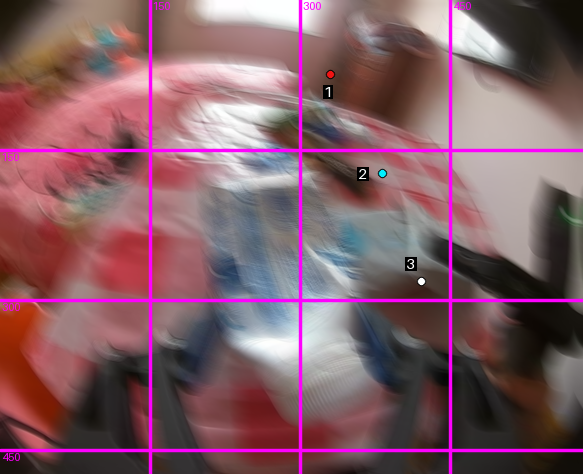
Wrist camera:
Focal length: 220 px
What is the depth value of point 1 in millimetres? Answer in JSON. {"value_mm": 1967}
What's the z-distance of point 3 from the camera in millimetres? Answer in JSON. {"value_mm": 158}
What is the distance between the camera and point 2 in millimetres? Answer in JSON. {"value_mm": 297}
